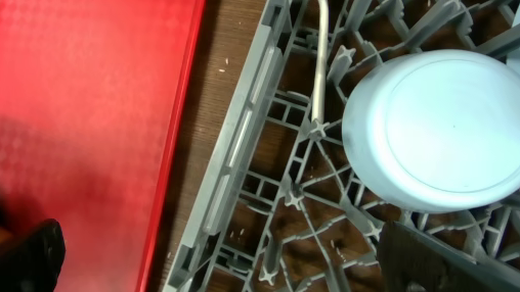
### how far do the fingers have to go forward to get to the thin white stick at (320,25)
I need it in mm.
Looks like 201 mm.

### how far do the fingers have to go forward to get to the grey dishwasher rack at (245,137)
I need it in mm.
Looks like 157 mm.

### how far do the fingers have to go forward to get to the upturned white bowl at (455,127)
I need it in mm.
Looks like 108 mm.

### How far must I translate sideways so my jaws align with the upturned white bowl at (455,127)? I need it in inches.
5.6 in right, roughly.

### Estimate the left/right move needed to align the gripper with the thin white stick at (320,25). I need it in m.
0.079 m right, approximately.

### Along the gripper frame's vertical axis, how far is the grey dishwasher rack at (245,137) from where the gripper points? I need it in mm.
Go 52 mm down.

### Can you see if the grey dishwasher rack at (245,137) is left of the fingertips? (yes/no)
no

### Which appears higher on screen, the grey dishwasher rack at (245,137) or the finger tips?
The grey dishwasher rack at (245,137) is higher in the shot.

